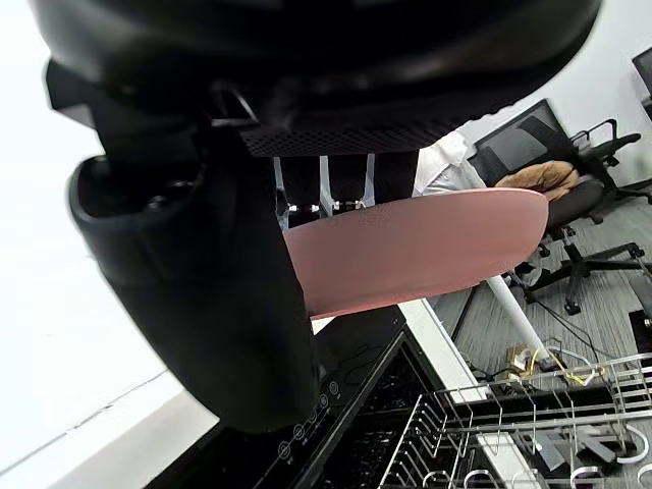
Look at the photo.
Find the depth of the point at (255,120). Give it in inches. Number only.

2.2

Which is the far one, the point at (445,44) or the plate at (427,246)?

plate at (427,246)

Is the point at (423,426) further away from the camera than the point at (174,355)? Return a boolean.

True

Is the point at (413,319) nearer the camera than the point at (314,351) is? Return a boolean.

False

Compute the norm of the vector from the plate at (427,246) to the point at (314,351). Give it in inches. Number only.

1.8

